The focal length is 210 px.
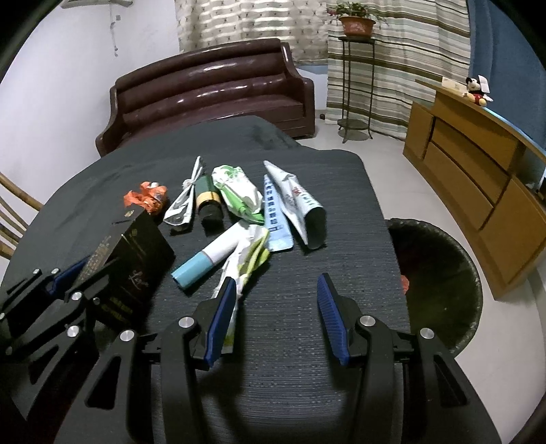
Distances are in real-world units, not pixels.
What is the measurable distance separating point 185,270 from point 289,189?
0.102m

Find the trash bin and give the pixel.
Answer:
(474, 273)

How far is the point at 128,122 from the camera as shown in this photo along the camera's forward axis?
4.668ft

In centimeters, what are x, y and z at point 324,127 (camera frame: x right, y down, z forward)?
(46.6, -99.0, 182.2)

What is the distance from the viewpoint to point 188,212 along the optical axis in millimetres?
184

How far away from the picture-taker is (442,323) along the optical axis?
0.705 ft

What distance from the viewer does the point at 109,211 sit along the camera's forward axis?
22.3 cm

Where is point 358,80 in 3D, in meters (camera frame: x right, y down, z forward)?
(0.725, -1.326, 1.401)

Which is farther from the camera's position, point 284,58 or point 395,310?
point 284,58

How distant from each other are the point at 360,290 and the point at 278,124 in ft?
5.383

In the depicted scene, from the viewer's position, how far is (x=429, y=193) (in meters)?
1.069

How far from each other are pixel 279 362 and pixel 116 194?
318 millimetres

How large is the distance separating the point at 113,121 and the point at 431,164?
2543 mm

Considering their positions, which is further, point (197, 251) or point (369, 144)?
point (369, 144)

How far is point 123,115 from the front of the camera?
139.2cm

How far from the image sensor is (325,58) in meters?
1.506

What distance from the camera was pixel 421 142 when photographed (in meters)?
1.094

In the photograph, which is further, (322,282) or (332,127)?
(332,127)
